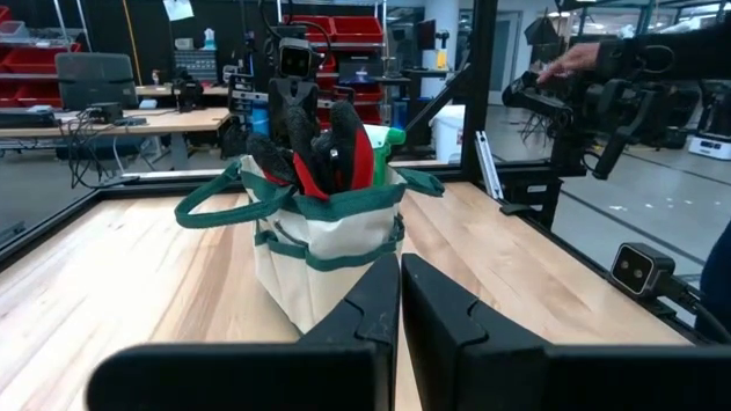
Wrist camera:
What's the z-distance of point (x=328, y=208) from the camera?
26.0 centimeters

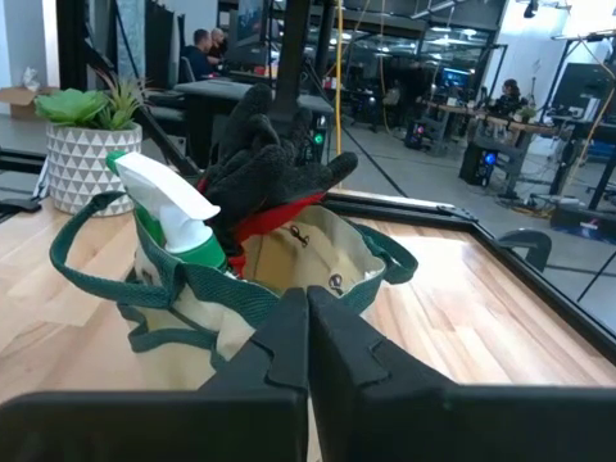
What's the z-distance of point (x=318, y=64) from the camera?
138.3 centimeters

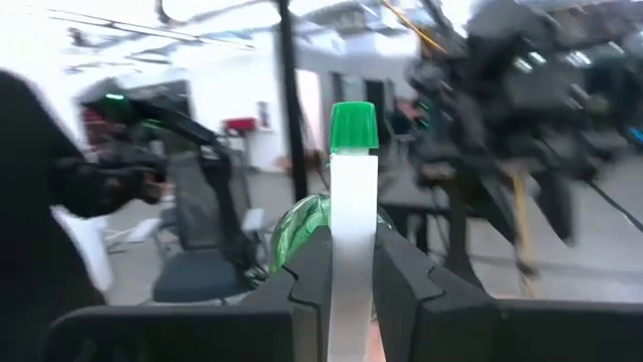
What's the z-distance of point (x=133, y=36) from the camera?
492.6 centimeters

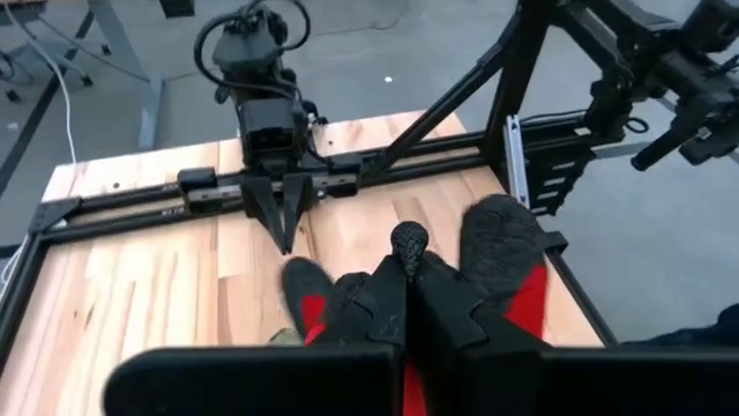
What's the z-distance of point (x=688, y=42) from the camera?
52.7 centimeters

